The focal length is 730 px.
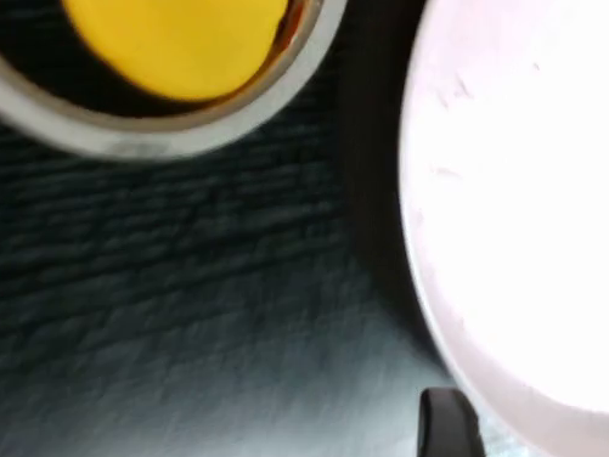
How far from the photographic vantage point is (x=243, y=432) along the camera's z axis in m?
0.20

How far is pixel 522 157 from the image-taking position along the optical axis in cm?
22.2

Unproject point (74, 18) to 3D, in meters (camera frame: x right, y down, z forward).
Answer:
(-0.052, -0.047, 0.171)

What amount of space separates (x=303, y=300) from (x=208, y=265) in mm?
29

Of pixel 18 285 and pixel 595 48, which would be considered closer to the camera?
pixel 18 285

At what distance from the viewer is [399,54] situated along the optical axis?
0.21 m

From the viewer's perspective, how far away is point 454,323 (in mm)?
219

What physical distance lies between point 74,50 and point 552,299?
0.16m

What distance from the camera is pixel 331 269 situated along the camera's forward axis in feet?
0.68

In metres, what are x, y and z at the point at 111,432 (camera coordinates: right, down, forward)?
(-0.051, 0.053, 0.192)

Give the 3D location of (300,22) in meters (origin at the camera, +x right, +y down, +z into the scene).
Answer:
(-0.001, -0.051, 0.187)

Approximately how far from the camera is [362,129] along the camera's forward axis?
20.8 cm

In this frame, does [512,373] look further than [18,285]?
Yes

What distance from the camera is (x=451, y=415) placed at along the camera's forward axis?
9.8 cm

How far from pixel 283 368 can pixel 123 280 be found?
0.166 feet

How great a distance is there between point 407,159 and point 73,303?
0.10 metres

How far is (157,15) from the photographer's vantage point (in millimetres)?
172

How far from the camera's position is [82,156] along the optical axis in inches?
7.28
